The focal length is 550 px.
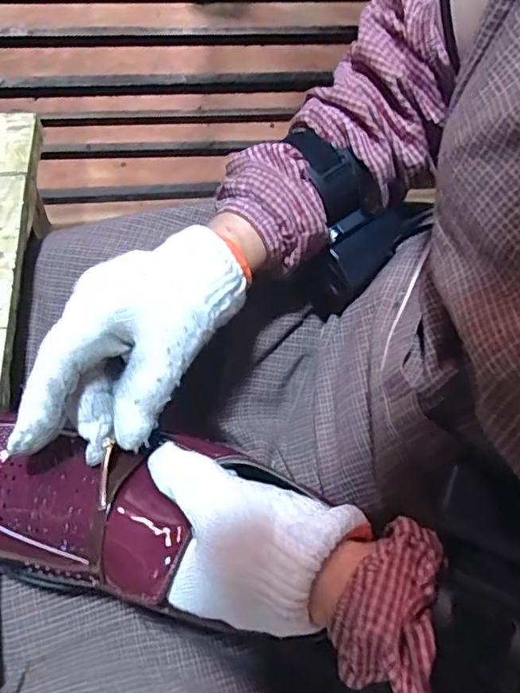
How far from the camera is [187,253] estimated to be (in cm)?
32.1

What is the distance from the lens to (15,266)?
39.9cm

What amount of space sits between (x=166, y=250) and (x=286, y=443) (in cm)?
16.7

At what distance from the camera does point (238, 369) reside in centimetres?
41.7

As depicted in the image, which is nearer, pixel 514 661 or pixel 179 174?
pixel 514 661

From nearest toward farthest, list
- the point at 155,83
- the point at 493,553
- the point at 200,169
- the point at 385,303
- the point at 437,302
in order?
the point at 493,553, the point at 437,302, the point at 385,303, the point at 155,83, the point at 200,169

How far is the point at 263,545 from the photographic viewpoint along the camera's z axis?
25.7 centimetres

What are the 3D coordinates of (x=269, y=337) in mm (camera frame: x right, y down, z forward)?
(5, -8, 414)

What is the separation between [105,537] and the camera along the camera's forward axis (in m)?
0.28

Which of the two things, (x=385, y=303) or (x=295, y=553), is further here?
(x=385, y=303)

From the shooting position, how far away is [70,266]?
0.44m

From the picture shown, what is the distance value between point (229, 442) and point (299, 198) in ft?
0.62

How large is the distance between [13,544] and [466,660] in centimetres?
22.1

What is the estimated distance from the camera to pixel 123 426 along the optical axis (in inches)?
11.61

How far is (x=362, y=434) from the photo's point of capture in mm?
335

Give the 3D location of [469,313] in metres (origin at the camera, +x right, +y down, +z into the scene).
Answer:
(0.082, -0.014, 0.231)

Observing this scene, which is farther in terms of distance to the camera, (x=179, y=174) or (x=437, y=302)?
(x=179, y=174)

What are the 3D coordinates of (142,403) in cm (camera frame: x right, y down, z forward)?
(-6.4, 3.0, 29.3)

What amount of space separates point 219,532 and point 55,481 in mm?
98

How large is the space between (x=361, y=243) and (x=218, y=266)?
112 millimetres

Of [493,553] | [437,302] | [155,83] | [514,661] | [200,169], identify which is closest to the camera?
[514,661]

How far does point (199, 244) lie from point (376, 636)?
0.21 metres

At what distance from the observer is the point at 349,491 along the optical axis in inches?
13.48
